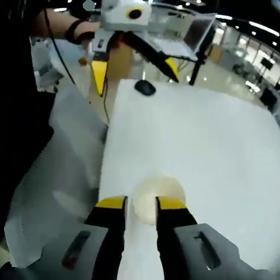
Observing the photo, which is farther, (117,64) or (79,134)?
(117,64)

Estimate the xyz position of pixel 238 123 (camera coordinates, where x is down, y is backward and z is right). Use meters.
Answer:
(-0.072, -0.411, 0.427)

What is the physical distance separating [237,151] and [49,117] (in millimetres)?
532

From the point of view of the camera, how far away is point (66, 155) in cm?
21.5

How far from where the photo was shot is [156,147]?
1.048ft

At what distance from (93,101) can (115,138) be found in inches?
51.47

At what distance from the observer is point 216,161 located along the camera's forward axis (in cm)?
30.3

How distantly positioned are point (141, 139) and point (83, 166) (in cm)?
16.4

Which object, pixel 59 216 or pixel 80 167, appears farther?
pixel 80 167

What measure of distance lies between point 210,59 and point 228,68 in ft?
2.360

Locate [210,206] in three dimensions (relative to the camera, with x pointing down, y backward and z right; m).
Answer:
(0.160, -0.231, 0.171)

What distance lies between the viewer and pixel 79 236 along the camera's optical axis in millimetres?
47

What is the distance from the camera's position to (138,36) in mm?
168

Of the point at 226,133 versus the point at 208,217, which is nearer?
the point at 208,217

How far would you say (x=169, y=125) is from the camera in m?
0.367

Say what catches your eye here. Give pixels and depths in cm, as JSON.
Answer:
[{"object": "computer mouse", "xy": [145, 87], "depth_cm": 44.4}, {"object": "worktop", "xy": [227, 152], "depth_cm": 32.5}]

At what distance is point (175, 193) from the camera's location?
15.4cm

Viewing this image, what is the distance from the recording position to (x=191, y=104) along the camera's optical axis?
44.0 cm
